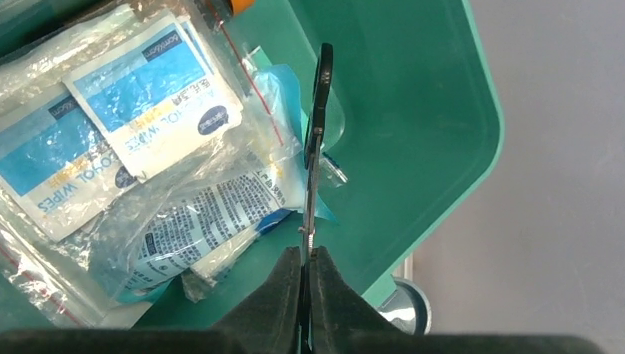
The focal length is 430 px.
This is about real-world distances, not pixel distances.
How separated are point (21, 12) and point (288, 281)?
11.8cm

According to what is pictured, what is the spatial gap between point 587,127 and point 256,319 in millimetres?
260

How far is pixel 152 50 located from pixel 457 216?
279 millimetres

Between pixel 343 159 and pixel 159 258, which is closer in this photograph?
pixel 159 258

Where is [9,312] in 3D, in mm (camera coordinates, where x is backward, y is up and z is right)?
(-147, -47, -105)

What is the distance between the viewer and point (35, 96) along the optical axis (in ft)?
0.529

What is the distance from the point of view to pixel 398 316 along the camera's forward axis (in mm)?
200

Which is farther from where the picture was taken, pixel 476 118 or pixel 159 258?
pixel 476 118

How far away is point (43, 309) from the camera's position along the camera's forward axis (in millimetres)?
167

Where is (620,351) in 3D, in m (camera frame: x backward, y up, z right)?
(-0.264, -0.109, 0.193)

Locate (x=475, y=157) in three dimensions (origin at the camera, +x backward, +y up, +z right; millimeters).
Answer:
(-216, 10, 81)

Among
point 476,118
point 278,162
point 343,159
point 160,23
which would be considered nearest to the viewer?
point 160,23

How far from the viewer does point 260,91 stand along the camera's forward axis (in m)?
0.189

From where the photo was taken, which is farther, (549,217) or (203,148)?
(549,217)

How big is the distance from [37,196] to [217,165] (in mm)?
68

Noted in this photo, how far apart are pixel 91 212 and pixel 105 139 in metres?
0.029

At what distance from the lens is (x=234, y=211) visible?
0.191 m

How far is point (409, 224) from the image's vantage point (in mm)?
202

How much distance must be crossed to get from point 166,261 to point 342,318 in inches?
5.01

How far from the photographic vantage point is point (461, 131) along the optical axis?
0.226 m

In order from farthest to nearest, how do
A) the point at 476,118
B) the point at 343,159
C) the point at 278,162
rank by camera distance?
1. the point at 343,159
2. the point at 476,118
3. the point at 278,162

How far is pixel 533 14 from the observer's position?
0.927 ft

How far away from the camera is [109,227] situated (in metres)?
0.174
